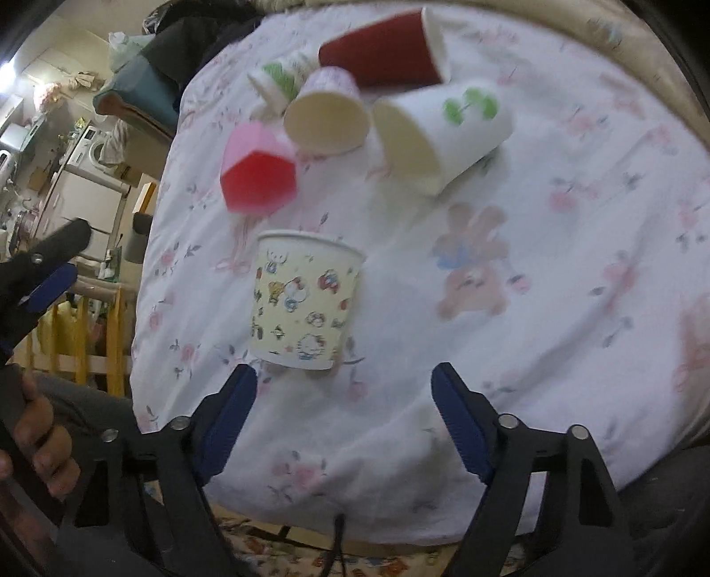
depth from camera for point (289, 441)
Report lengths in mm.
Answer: 168
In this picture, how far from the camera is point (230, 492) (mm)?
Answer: 174
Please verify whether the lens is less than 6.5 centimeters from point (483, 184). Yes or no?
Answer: no
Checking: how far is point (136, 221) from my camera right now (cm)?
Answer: 112.5
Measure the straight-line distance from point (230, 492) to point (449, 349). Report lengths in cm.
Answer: 21.1
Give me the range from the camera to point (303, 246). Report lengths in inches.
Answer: 5.5
